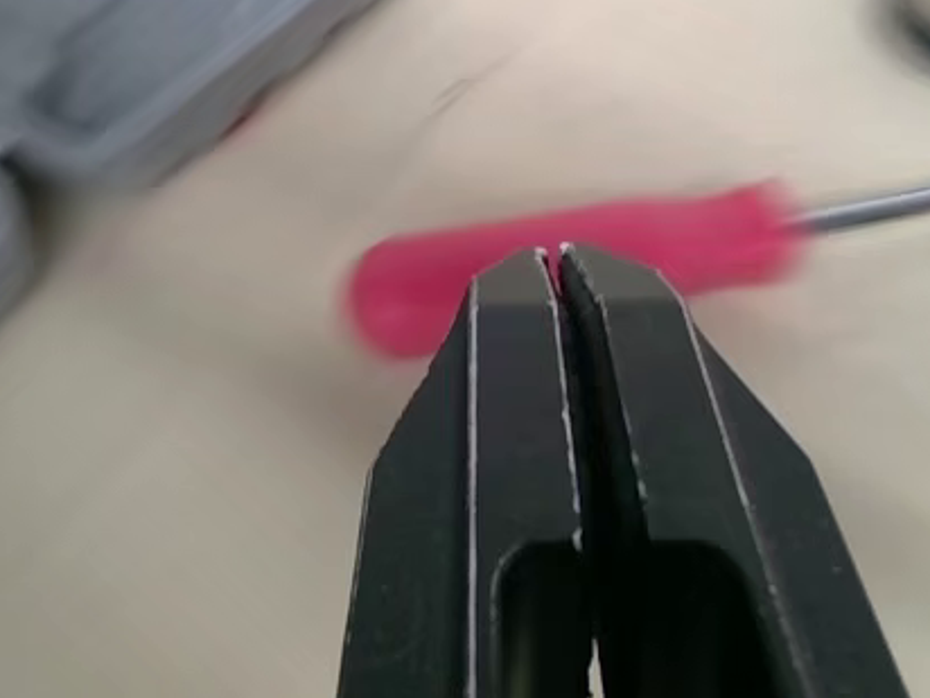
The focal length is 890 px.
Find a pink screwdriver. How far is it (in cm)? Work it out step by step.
Position in the image: (741, 236)
Edges: (744, 189), (759, 282)
Span in pixels = √((759 - 744)² + (282 - 189)²) = 94 px
Physical span ≈ 1.9 cm
Distance = focal length · physical span / span in pixels = 890 · 1.9 / 94 = 18.0 cm
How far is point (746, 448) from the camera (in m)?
0.063
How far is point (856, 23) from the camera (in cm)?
22.2
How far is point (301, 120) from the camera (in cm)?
20.2
